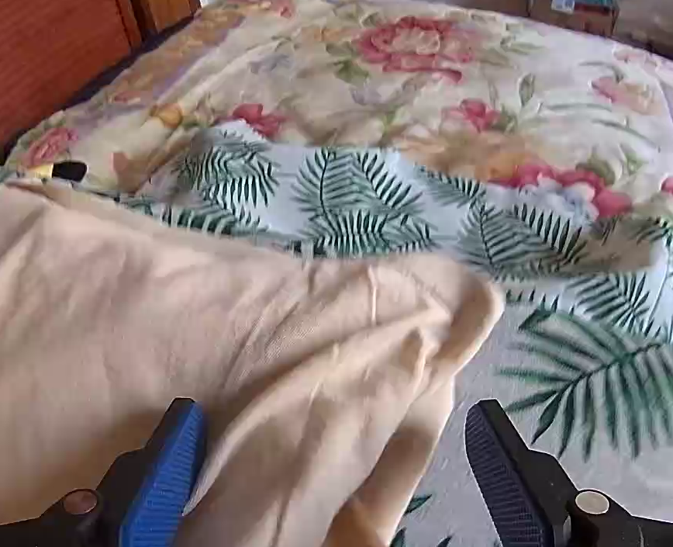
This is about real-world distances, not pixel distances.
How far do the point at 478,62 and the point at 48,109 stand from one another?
37.69 inches

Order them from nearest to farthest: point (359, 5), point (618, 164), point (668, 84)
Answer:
point (618, 164), point (668, 84), point (359, 5)

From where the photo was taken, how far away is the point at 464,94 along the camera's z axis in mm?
803

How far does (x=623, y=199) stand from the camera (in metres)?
0.598

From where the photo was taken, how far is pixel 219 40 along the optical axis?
41.00 inches

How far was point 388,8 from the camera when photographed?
1.116 m

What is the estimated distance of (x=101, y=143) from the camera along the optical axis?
0.770 metres

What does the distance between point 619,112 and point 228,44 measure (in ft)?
2.749

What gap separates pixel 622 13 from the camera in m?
1.311

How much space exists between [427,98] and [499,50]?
0.280 m

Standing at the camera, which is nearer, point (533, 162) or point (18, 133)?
point (533, 162)

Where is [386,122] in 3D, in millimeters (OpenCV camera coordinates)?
(79, -239, 758)

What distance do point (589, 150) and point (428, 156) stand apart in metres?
0.263

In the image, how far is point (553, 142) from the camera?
0.696 meters

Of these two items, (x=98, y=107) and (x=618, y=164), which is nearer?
(x=618, y=164)

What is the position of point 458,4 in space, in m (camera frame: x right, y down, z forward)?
(0.443, -0.985, 1.568)

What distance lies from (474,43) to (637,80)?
0.363 meters

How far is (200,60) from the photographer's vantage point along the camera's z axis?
0.979 m

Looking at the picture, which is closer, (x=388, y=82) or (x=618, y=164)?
(x=618, y=164)

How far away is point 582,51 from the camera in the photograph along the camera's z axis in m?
0.919

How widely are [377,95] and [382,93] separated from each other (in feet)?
0.038

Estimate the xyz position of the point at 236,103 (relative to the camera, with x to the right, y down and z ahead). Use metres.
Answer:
(-0.181, -0.310, 0.850)

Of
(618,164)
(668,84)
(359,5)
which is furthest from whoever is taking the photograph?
(359,5)
